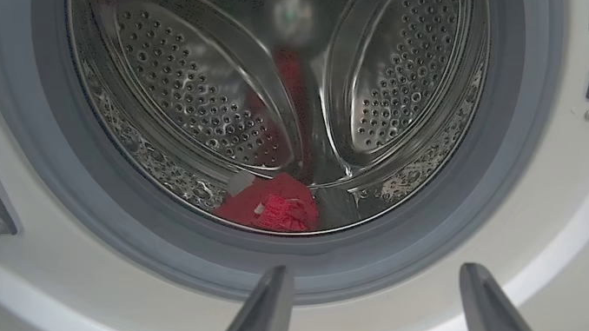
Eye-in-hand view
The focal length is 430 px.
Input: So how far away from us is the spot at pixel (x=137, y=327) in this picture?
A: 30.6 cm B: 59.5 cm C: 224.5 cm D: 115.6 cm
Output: A: 30.6 cm
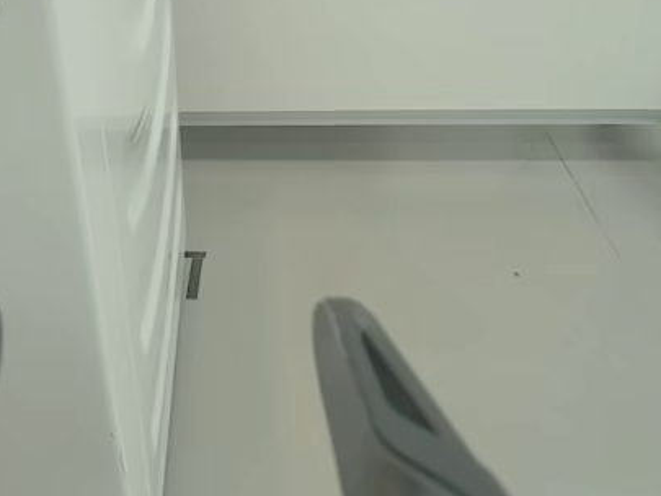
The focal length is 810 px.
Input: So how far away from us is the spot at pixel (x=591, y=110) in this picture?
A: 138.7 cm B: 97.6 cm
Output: B: 97.6 cm
